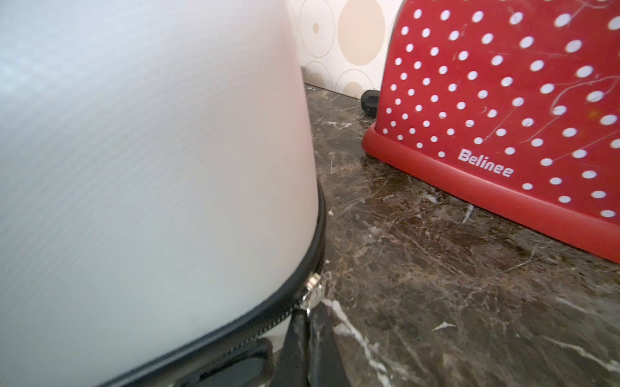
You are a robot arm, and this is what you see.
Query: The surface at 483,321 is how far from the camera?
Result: ~6.6 in
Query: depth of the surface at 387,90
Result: ~9.5 in
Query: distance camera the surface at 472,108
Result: ~7.5 in
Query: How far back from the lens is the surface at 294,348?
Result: ~2.7 in
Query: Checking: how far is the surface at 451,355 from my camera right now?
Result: ~6.1 in
